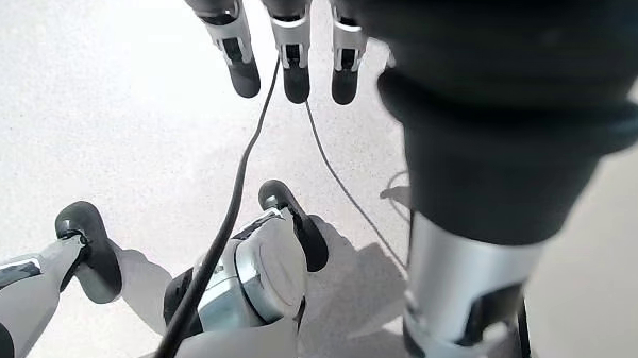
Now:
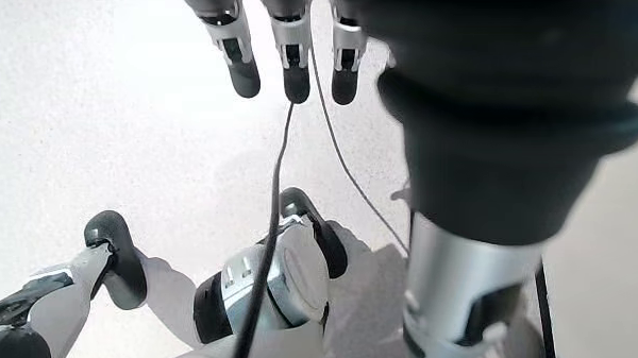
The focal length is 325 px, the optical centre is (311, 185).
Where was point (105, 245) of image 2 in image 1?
[77, 237]
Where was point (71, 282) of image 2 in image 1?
[39, 272]
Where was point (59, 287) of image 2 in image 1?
[24, 277]
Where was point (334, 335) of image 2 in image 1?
[313, 328]
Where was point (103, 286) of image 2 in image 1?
[75, 278]
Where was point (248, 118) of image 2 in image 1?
[228, 108]
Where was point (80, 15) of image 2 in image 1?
out of view
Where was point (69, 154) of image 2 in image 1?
[40, 142]
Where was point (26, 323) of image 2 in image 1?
out of view
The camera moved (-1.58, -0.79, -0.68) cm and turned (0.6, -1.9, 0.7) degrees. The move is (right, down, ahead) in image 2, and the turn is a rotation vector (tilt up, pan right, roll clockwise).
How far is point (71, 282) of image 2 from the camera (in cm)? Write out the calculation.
Match in image 1: (39, 272)
Lens distortion: too large to triangulate
Depth ≈ 44.5 cm
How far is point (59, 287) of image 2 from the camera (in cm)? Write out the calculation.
Match in image 1: (24, 277)
Lens distortion: too large to triangulate
Depth ≈ 41.7 cm
